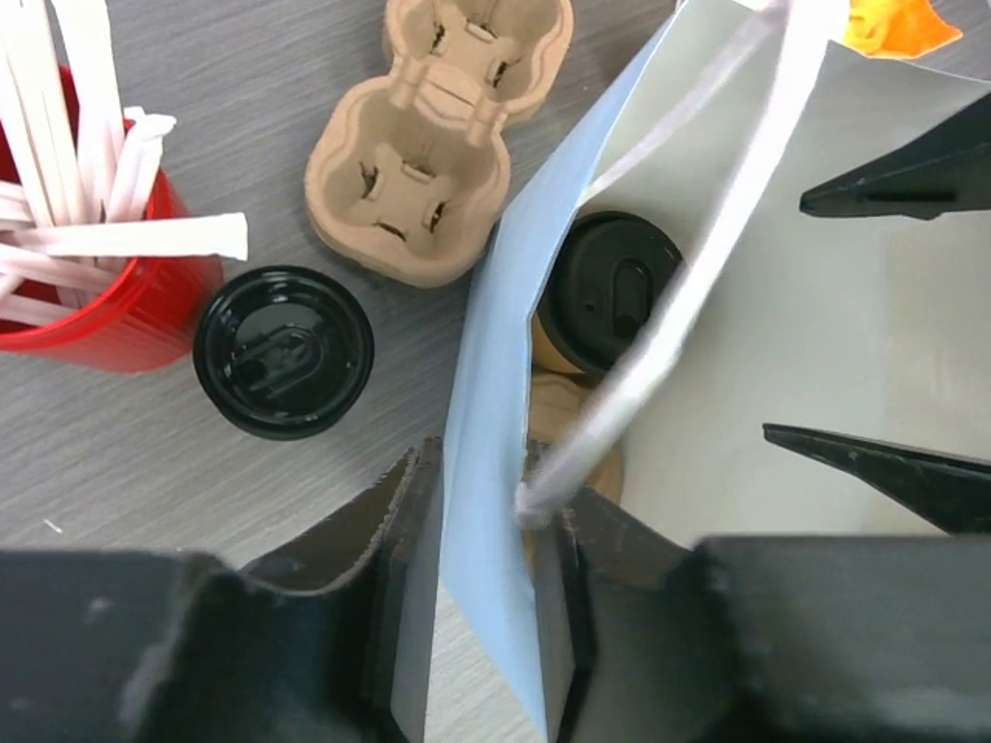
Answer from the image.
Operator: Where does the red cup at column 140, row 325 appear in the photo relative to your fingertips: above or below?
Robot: Above.
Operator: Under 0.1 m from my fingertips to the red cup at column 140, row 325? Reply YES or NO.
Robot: NO.
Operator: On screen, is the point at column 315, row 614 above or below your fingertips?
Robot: Below.
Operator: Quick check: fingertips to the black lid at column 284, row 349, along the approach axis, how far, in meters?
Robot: 0.136 m.
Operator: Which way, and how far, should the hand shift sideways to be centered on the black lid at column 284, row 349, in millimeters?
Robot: 109 mm left.
